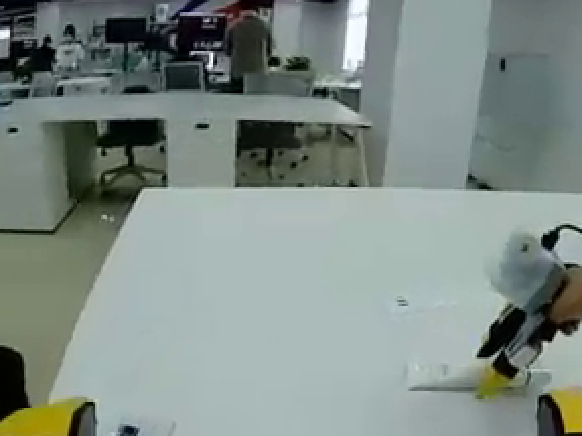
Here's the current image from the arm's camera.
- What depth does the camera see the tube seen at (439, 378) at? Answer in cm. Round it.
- Its depth is about 48 cm.
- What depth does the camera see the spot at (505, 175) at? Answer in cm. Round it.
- Its depth is about 333 cm.
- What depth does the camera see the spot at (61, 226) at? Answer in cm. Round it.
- Its depth is about 248 cm.
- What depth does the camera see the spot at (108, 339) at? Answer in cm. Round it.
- Its depth is about 52 cm.
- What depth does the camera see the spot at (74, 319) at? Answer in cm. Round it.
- Its depth is about 165 cm.
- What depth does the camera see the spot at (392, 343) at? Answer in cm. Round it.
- Its depth is about 55 cm.
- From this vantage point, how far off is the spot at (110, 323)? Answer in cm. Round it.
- Estimated at 55 cm.
